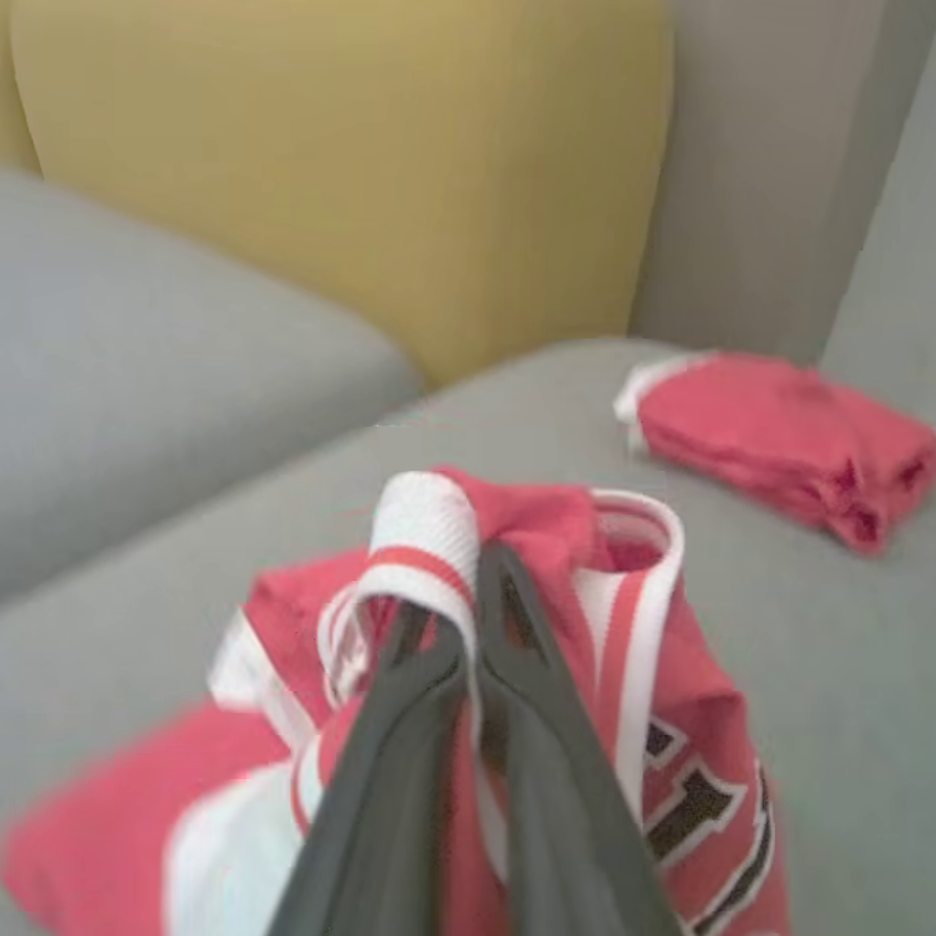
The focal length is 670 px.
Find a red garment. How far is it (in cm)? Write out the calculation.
Pixel: (738, 415)
Edge pixels: (642, 367), (920, 501)
Span in the image = sqrt((920 - 642)^2 + (501 - 367)^2) = 309 px
Actual span: about 18.2 cm
Distance = focal length * actual span / span in the image = 670 * 18.2 / 309 = 39.5 cm
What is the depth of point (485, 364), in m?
0.716
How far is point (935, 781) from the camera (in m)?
0.256
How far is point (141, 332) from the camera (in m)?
0.584
